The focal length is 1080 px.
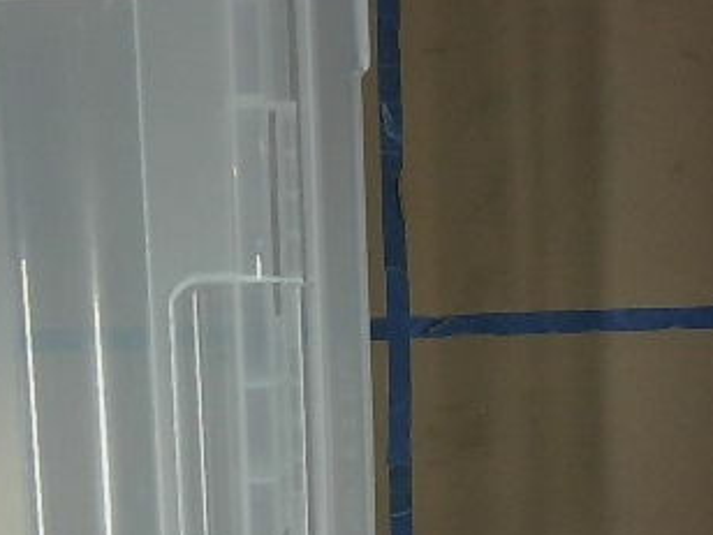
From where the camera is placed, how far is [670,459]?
0.479 metres

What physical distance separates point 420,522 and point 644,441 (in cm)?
10.7

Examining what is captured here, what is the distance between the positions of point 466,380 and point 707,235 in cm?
12.3

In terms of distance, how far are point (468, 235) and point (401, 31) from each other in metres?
0.091

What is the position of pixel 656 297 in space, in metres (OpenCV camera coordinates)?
(0.132, 0.013, 0.474)

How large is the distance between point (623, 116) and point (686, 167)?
1.39 inches

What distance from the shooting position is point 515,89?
0.467 metres

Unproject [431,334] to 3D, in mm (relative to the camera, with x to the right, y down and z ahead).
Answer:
(33, 30, 473)

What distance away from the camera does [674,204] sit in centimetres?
47.2

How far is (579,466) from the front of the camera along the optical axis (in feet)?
1.570

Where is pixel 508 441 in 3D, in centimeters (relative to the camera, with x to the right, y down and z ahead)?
(6.7, 7.7, 47.7)

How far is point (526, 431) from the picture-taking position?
47.7 centimetres

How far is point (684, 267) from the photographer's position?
474 millimetres

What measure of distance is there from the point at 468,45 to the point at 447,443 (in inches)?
6.82

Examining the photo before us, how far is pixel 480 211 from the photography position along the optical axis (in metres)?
0.470

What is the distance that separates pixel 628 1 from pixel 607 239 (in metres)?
0.101

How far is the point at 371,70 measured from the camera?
463 mm

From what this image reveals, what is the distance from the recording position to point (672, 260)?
474 mm
